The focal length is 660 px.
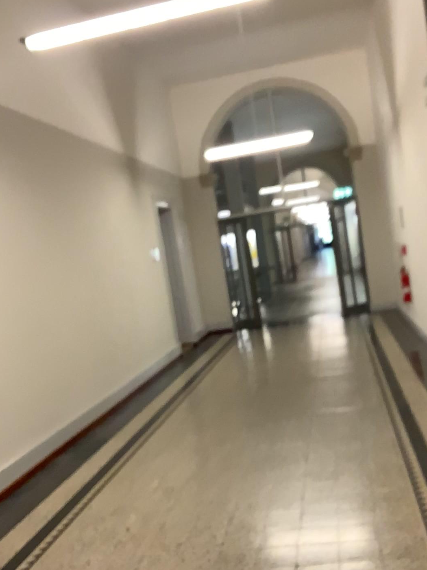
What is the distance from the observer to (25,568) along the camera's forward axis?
341cm

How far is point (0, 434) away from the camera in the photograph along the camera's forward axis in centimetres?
481

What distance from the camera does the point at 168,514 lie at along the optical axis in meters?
3.85

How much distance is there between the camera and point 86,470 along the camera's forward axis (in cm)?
491

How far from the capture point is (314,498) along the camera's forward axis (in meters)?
3.72

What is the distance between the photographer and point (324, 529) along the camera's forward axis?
3306mm

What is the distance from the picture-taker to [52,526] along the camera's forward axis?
3.94 m

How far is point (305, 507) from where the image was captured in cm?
361

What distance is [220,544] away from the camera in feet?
10.9
